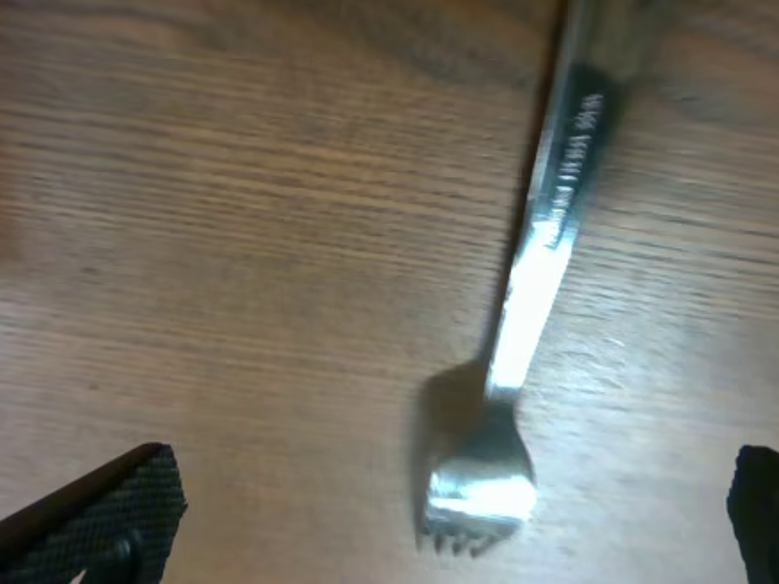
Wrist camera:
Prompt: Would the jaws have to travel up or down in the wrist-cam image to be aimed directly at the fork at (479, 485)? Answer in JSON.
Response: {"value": "down"}

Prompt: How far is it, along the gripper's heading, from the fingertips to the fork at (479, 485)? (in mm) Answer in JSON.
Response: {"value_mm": 45}

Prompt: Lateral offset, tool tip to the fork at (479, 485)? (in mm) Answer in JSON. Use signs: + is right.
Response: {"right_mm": 8}

